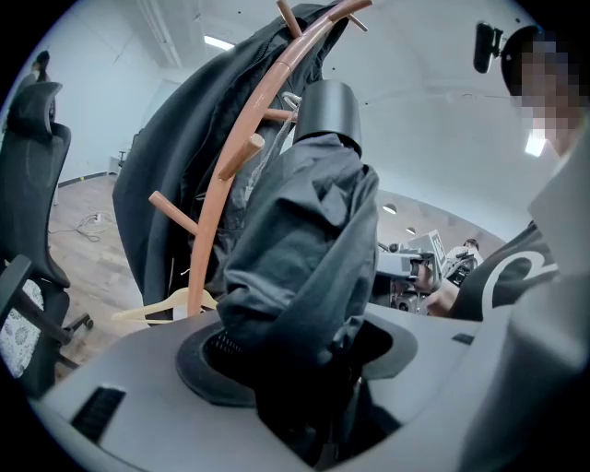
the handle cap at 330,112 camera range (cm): 8
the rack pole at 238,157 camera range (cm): 14
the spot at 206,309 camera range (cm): 31
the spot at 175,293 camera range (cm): 25
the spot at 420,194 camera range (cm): 252
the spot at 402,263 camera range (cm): 15
